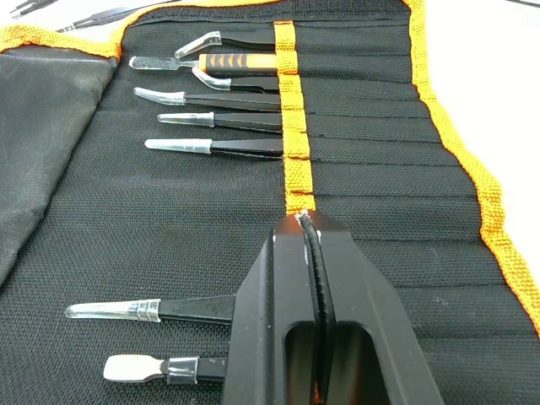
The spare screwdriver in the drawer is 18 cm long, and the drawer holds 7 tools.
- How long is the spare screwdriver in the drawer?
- The spare screwdriver is 18 cm long.
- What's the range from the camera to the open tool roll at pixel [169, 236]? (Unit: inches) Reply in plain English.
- Depth: 4.3 inches.
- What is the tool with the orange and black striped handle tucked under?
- The orange strap
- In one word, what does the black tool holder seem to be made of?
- Fabric
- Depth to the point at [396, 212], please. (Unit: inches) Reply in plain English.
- Approximately 4.5 inches.
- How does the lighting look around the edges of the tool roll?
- The surface beyond the roll is very bright and looks washed out to white.
